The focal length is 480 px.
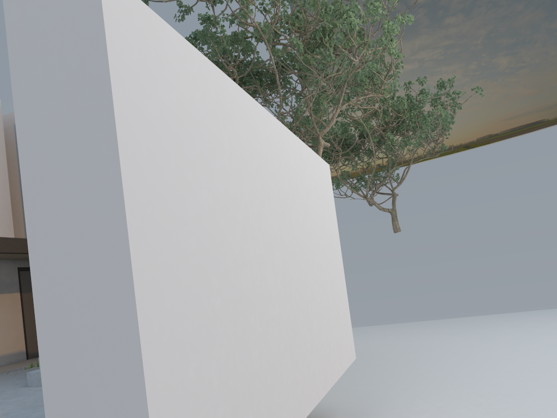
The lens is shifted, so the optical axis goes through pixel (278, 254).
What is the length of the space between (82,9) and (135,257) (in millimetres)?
1007

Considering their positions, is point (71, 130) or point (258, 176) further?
point (258, 176)

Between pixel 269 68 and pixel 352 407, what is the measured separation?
5.52 m

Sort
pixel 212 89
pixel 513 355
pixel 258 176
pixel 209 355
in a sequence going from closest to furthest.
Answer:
pixel 209 355
pixel 212 89
pixel 258 176
pixel 513 355

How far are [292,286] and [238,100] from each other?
142 centimetres

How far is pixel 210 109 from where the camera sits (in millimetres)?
2708

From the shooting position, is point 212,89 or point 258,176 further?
point 258,176

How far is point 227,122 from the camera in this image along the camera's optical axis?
9.58 feet

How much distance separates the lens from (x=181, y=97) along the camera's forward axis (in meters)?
2.39

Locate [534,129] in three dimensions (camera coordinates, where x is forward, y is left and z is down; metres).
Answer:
(15.93, -8.49, -4.15)

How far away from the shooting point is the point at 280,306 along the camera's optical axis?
3386mm

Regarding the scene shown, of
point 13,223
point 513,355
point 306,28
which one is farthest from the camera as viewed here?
point 13,223

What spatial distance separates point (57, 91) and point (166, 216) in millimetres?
654

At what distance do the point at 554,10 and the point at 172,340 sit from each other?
18.1 meters

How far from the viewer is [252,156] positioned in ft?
10.7

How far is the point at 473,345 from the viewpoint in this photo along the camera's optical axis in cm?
907

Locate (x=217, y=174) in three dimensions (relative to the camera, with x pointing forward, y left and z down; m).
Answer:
(2.68, 0.34, -0.45)

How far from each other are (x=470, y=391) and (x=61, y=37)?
582 centimetres

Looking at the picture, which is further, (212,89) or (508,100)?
(508,100)

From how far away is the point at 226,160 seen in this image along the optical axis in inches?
111

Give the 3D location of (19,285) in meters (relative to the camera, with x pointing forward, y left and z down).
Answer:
(10.54, 5.69, 0.68)

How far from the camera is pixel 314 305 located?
168 inches

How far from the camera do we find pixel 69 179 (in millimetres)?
1908
